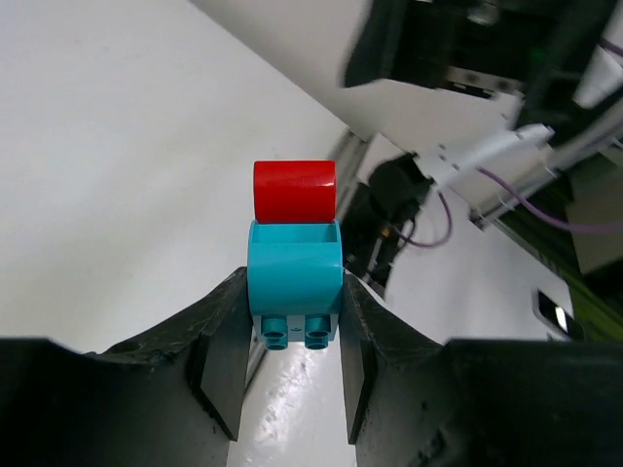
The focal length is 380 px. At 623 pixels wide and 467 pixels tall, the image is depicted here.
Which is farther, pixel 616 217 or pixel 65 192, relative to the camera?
pixel 616 217

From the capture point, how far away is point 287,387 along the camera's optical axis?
0.432 metres

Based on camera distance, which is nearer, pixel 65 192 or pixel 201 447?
pixel 201 447

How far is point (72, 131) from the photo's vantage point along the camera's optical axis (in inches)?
18.30

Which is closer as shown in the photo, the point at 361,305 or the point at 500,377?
the point at 500,377

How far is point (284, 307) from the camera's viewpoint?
0.136 meters

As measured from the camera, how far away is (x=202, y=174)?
0.536 metres

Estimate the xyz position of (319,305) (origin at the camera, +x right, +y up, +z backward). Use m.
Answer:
(0.003, -0.024, -0.135)

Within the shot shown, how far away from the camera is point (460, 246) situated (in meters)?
0.782

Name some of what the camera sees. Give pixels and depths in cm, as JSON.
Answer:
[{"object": "red brick", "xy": [294, 188], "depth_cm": 14.6}, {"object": "teal brick", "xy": [296, 272], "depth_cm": 13.0}]

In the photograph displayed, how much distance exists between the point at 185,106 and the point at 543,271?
87.2 centimetres

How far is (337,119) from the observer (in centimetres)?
80.2

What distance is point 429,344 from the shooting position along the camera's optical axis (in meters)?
0.078

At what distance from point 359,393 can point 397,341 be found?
0.018m

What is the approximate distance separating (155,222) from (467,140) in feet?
1.412

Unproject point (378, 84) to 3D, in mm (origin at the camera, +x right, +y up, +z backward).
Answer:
(136, 313, -779)

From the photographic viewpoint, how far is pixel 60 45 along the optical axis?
1.727 ft

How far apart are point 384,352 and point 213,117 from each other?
0.603 meters
